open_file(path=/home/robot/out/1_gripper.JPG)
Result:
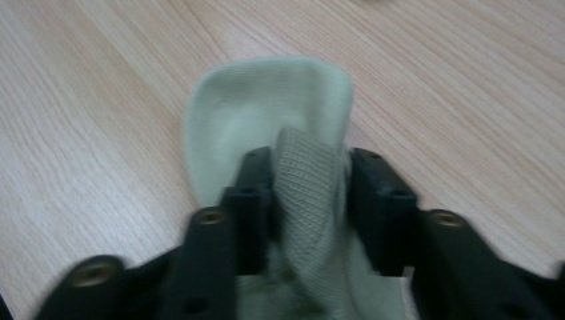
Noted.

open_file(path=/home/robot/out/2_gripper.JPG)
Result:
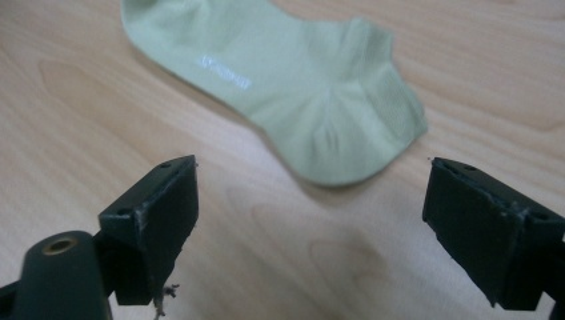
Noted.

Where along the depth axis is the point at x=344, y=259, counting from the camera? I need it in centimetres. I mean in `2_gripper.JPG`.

11.8

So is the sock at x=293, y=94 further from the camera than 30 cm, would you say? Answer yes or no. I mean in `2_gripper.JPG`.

no

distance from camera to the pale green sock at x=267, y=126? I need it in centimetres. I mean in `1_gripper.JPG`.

10.4

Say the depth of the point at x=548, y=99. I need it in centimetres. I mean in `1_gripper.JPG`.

14.4

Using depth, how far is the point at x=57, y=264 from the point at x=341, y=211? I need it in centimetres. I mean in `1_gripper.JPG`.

9.6

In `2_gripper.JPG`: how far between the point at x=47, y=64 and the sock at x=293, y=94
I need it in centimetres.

15.8

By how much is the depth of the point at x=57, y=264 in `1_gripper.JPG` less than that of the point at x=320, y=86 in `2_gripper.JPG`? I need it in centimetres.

7.0

